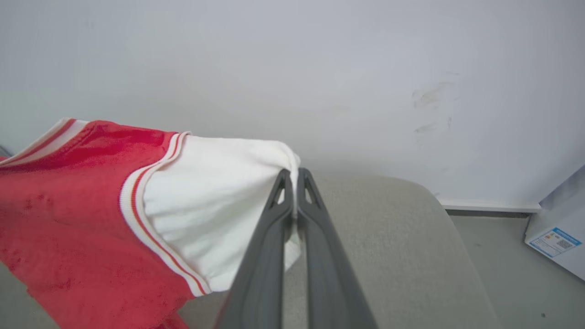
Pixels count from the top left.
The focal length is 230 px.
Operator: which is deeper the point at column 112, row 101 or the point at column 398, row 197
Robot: The point at column 112, row 101 lies farther out.
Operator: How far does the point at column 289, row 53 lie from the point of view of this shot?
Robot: Depth: 18.3 inches.
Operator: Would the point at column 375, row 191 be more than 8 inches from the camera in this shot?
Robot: yes
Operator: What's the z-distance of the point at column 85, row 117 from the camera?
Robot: The depth is 23.7 inches.
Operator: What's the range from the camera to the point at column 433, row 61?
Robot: 18.1 inches.
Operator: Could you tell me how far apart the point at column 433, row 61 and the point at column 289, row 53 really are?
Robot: 11.9 inches
